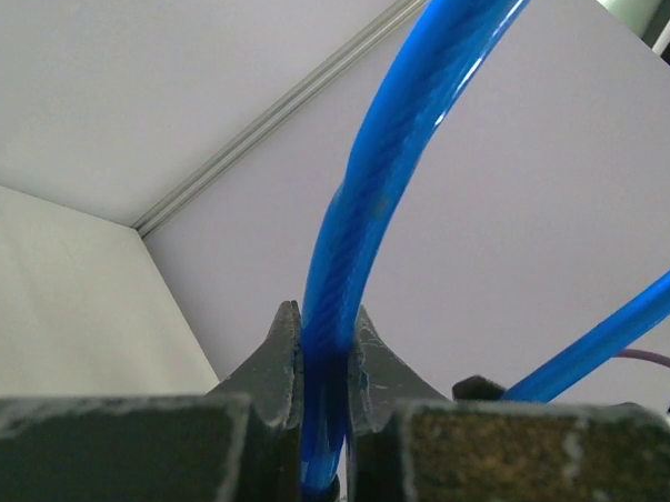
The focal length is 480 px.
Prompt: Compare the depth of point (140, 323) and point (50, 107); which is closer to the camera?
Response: point (50, 107)

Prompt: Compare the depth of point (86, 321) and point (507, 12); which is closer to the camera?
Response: point (507, 12)

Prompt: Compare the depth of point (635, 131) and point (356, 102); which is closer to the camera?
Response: point (635, 131)

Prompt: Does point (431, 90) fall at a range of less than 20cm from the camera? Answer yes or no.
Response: yes

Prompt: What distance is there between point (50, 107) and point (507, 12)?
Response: about 73.7cm

